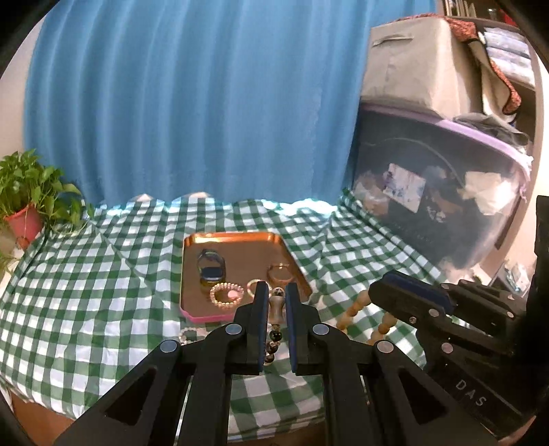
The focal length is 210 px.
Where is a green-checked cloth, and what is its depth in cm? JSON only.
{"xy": [124, 265], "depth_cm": 38.4}
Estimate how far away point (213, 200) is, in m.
0.716
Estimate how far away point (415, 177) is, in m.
0.505
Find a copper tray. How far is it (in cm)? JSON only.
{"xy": [248, 254], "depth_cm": 50.2}
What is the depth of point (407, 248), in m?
0.555
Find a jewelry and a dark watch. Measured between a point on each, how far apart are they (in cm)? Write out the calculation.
Jewelry: pixel (229, 287), depth ≈ 39.5 cm
Dark watch: pixel (210, 274), depth ≈ 40.0 cm
Offset in the image plane ≈ 4.6 cm
Depth offset = 40.0 - 39.5 = 0.5 cm
Total distance = sqrt(offset in the image plane^2 + depth offset^2) = sqrt(4.6^2 + 0.5^2) = 4.6 cm
